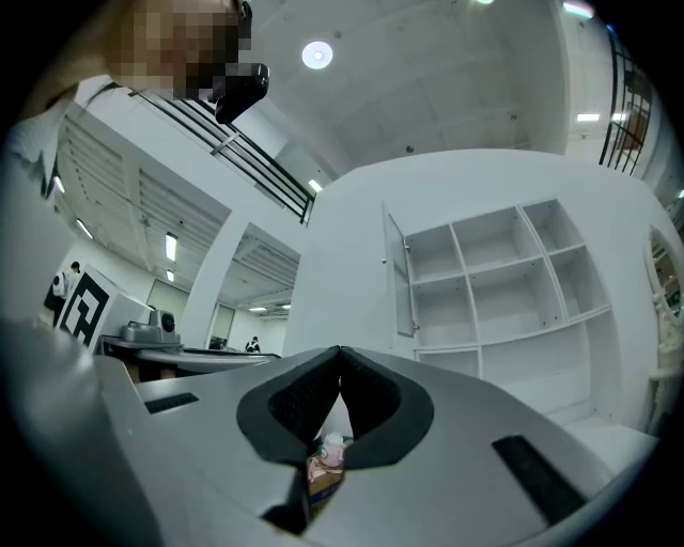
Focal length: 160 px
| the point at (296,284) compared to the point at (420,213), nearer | the point at (420,213) |
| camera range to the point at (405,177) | 1.54 m |
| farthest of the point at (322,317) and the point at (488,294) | the point at (322,317) |
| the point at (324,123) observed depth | 2.79 m |
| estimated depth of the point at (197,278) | 1.03 m |
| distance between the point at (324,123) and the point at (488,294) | 4.11 m |
